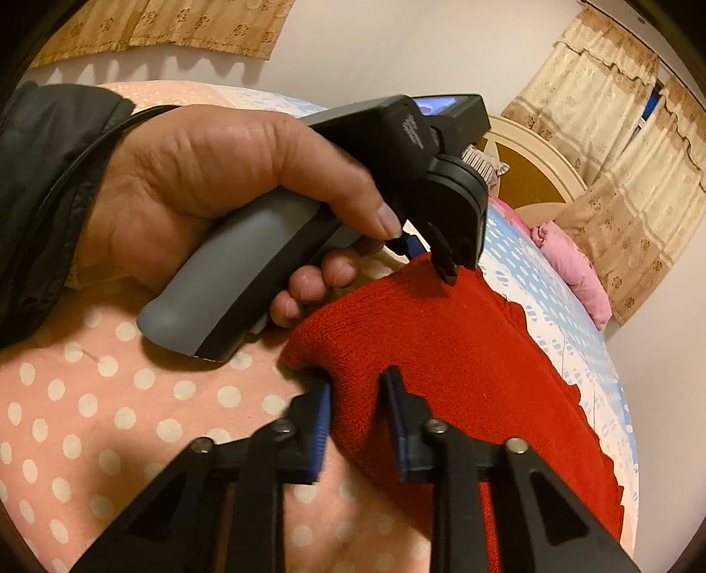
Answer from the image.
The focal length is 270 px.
### Of the point at (463, 338) and the point at (398, 423), which sits deeper in the scene?
Of the point at (463, 338) and the point at (398, 423), the more distant from the viewpoint is the point at (463, 338).

### Of the point at (571, 267) and the point at (394, 391), which sits deeper in the scene?
Of the point at (571, 267) and the point at (394, 391), the more distant from the viewpoint is the point at (571, 267).

### What's the as-the-crow-flies distance from the point at (463, 338) to the point at (125, 259) (inches)?
The distance from the point at (463, 338) to the point at (125, 259) is 7.1 inches.

### Find the real distance, not the image one, between the point at (398, 423) and the point at (571, 267). Answer in inches.
The distance from the point at (398, 423) to the point at (571, 267) is 50.7 inches.

